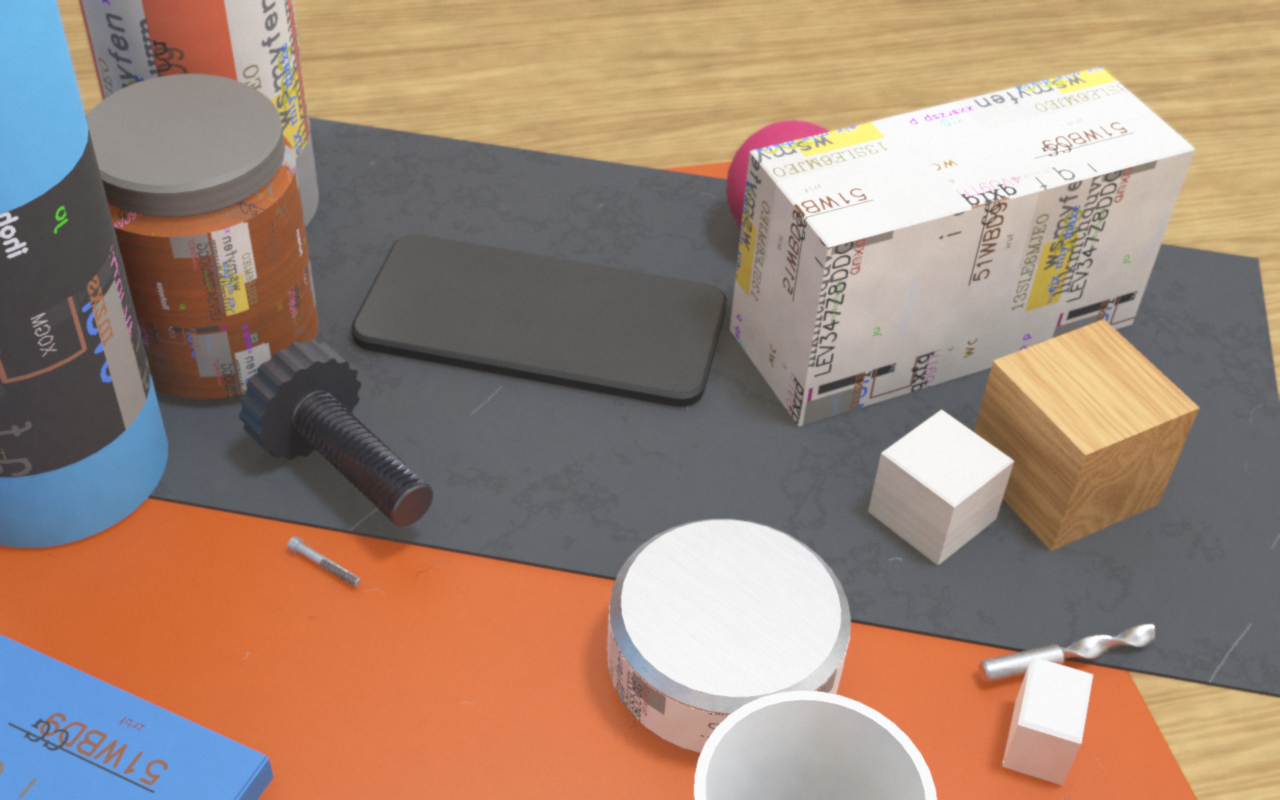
How far off is the can located at (721,626) from whoever took this picture? Answer in a sentence.
The can located at (721,626) sits 53.7cm from the camera.
In terms of distance from the camera, does the jar located at (206,228) exceed the point at (299,98)? Write 1 for yes and 0 for no.
0
Estimate depth: the point at (1209,757). Answer in a sentence.
In camera coordinates, the point at (1209,757) has a depth of 130.8cm.
What distance separates the bolt located at (322,561) from the camera? Answer in a sentence.
Along the camera's viewing axis, the bolt located at (322,561) is 59.1cm out.
